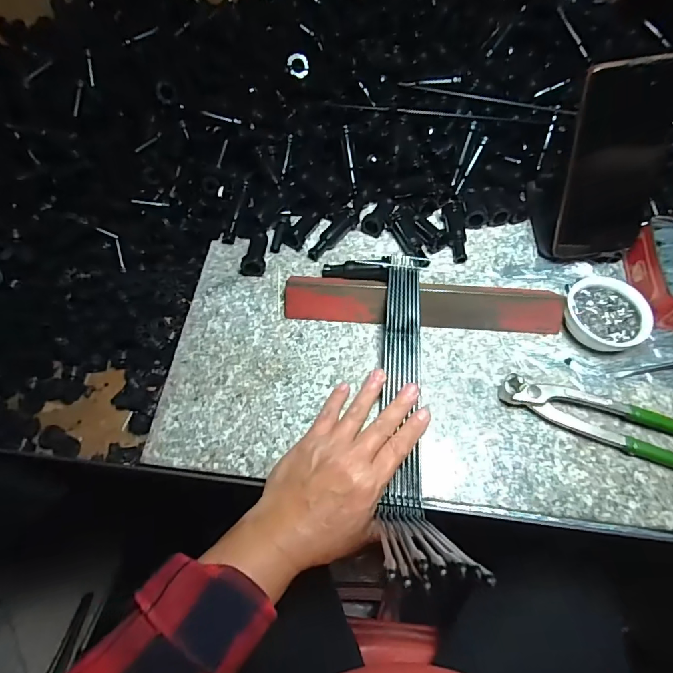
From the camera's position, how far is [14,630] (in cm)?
97.9

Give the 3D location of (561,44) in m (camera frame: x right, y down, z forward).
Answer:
(0.251, -0.327, 0.478)

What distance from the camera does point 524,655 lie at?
49.2cm

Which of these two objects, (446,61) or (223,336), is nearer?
(223,336)

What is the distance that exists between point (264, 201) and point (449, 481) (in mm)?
331

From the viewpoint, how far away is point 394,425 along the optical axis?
1.116 ft

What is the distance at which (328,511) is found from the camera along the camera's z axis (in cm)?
30.4

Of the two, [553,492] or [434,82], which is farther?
[434,82]

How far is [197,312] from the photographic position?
0.42 m

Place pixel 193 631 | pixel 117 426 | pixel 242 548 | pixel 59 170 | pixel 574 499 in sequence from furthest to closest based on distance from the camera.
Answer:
1. pixel 59 170
2. pixel 117 426
3. pixel 574 499
4. pixel 242 548
5. pixel 193 631

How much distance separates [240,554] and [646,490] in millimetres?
320

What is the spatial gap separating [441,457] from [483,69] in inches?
16.68

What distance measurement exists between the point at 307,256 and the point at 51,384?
274 millimetres

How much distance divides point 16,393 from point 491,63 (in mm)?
598

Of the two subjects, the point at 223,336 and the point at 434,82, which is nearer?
the point at 223,336

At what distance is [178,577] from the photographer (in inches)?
10.78

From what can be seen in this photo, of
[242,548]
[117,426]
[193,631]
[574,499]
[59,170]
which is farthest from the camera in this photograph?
[59,170]

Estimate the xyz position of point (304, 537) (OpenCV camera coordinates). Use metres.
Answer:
(-0.023, 0.141, 0.299)

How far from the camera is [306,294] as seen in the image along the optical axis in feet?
1.32

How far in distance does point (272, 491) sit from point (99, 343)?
0.749 feet

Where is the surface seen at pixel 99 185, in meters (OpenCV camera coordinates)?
(-0.250, -0.159, 0.452)

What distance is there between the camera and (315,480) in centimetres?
31.2

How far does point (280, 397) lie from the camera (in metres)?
0.38
